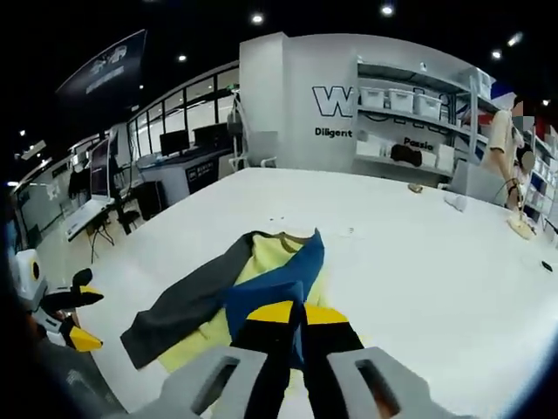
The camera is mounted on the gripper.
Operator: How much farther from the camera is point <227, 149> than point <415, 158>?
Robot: 0.87 metres
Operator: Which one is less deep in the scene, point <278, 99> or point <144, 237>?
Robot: Point <144, 237>
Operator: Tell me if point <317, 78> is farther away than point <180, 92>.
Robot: Nope
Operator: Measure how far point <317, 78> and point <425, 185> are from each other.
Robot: 2.06 metres
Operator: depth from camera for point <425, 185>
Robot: 1.96 metres
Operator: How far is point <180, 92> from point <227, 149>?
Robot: 2.75 metres
